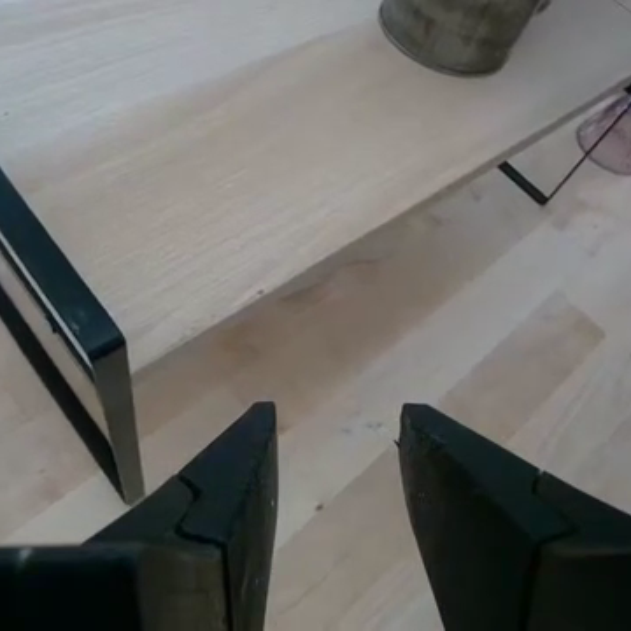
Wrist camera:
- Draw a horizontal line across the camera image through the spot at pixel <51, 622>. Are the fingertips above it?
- Yes.
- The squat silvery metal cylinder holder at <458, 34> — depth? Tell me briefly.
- The depth is 29.5 centimetres.
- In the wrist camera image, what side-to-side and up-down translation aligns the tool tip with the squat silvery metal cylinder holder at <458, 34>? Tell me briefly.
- 8.2 centimetres to the right and 9.6 centimetres up.
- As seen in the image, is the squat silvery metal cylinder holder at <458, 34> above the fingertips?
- Yes.
